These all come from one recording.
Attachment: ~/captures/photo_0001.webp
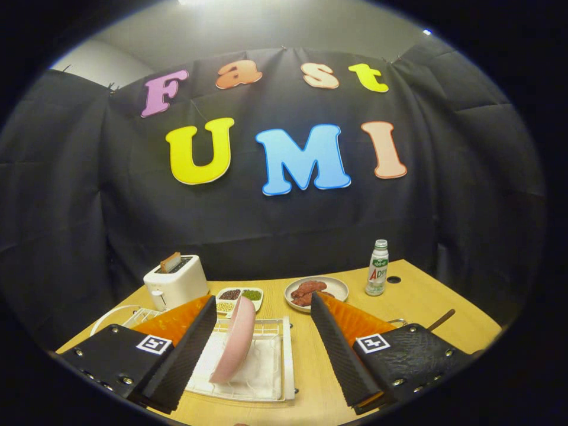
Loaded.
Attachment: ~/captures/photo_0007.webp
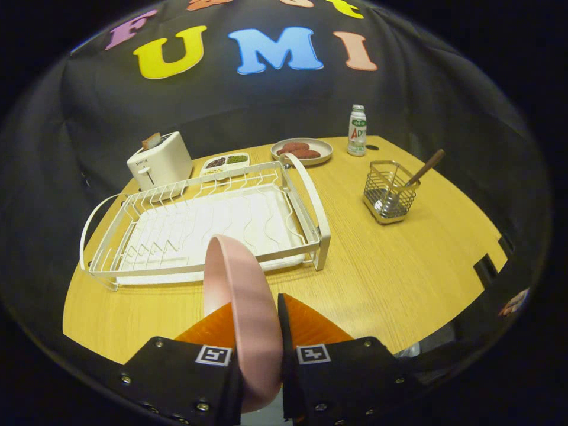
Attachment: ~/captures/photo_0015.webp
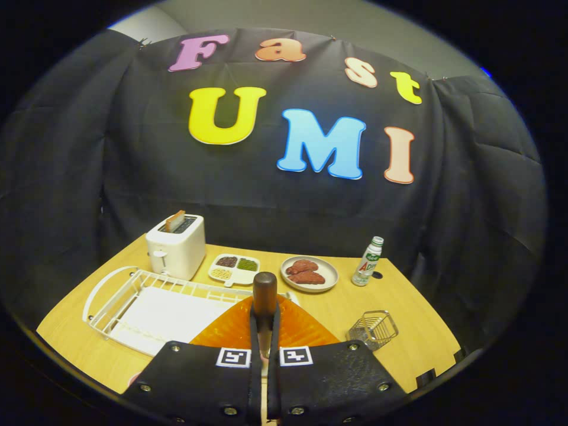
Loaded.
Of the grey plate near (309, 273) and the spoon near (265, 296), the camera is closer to the spoon.
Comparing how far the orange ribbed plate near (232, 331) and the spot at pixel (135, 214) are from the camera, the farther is the spot at pixel (135, 214).
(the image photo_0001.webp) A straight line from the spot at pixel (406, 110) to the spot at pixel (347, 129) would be 43.3 centimetres long.
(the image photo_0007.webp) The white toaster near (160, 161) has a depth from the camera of 40.8 centimetres.
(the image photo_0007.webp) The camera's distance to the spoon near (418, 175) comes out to 29.5 centimetres.
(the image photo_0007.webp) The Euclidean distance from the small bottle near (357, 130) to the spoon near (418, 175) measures 33.2 centimetres.
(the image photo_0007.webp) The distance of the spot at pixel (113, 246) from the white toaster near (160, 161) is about 28.5 centimetres.
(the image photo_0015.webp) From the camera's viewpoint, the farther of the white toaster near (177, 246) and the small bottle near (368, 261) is the small bottle.
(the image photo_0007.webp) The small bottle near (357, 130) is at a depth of 54.3 centimetres.
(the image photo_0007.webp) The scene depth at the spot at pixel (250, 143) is 78.2 centimetres.
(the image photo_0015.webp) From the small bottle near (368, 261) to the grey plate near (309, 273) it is 20.6 centimetres.
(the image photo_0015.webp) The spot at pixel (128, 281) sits 33.4 centimetres from the camera.
